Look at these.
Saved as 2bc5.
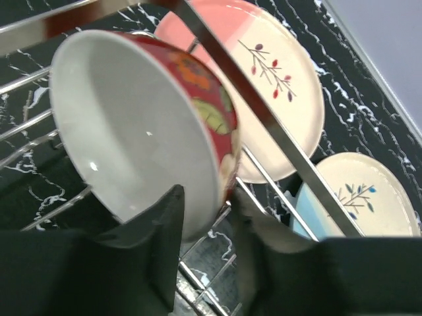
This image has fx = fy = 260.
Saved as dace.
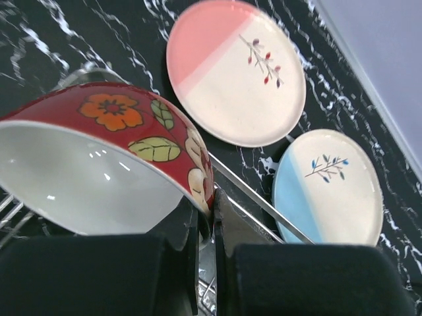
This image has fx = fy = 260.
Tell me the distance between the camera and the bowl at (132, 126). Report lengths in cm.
9.9
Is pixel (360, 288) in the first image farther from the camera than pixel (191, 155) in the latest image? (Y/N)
N.
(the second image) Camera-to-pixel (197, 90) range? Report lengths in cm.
32.1
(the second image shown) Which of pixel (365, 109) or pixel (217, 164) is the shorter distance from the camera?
pixel (217, 164)
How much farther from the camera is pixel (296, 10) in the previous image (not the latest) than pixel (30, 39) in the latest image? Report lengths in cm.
8.5
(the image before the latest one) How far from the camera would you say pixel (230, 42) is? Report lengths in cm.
28.3
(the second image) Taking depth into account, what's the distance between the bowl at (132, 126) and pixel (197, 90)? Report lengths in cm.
23.4
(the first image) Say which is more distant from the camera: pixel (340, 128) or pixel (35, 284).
pixel (340, 128)
